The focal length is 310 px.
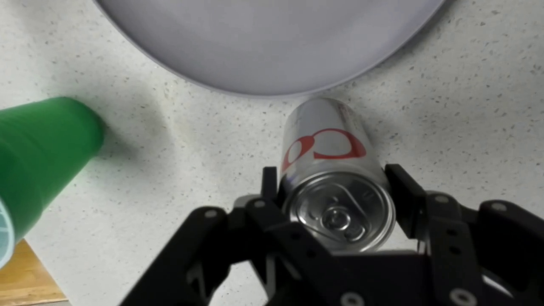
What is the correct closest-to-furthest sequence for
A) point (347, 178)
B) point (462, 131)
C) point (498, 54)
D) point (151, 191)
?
point (347, 178) < point (498, 54) < point (462, 131) < point (151, 191)

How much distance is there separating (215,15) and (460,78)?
177 mm

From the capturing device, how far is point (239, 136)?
25.3cm

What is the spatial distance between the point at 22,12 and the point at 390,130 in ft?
0.93

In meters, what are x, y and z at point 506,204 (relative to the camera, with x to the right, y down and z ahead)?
(0.088, 0.019, 0.118)

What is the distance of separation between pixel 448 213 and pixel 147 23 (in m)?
0.21

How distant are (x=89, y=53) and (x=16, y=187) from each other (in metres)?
0.12

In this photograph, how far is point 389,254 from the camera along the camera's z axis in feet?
0.32

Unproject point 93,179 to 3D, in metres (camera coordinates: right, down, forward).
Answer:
(-0.163, 0.023, 0.282)

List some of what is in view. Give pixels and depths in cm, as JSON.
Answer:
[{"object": "grey plate", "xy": [272, 55], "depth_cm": 21.8}]

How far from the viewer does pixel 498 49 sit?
21.2 centimetres

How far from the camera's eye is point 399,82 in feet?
0.74

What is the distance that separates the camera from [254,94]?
224 mm

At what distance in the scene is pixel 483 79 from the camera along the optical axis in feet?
0.72

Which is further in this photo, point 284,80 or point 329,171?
point 284,80

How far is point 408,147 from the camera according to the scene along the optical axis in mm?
247

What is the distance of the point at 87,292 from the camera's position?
0.35 metres

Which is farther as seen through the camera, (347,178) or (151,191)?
(151,191)
